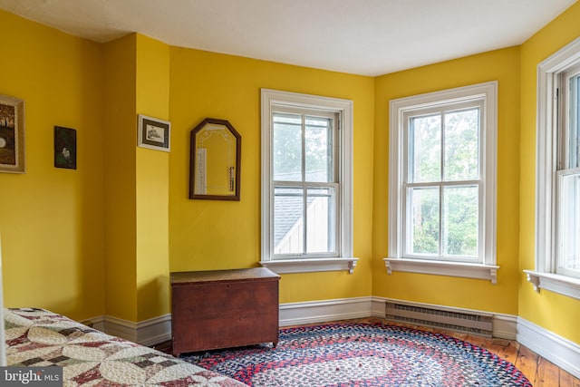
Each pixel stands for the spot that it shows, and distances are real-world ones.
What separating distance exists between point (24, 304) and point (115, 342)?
174 cm

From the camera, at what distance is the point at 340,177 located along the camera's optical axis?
3.99 m

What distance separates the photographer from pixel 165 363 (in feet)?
4.48

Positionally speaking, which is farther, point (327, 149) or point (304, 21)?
point (327, 149)

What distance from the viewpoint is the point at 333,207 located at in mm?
3996

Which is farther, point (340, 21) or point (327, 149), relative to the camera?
point (327, 149)

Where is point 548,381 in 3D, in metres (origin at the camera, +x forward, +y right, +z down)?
(2.54, 1.68, 1.22)

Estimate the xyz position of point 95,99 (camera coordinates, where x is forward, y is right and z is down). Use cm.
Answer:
(324, -161, -78)

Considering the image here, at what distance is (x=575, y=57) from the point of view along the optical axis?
2.65m

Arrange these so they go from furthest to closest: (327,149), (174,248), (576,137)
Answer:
(327,149), (174,248), (576,137)

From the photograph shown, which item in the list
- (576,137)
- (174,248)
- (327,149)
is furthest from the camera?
(327,149)

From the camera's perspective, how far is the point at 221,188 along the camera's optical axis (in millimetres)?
3516

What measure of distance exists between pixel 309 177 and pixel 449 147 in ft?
4.46

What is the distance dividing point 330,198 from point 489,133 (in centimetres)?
156

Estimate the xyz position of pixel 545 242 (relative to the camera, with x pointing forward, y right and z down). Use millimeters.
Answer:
(2967, 1933, 371)

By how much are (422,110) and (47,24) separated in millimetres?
3273

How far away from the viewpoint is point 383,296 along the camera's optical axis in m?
3.99

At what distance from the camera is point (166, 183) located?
3.30m

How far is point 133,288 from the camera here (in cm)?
309

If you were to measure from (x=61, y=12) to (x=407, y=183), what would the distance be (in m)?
3.22

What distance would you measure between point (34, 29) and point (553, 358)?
4.46m

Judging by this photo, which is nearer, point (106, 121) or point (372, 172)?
point (106, 121)

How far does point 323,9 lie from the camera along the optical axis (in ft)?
8.89
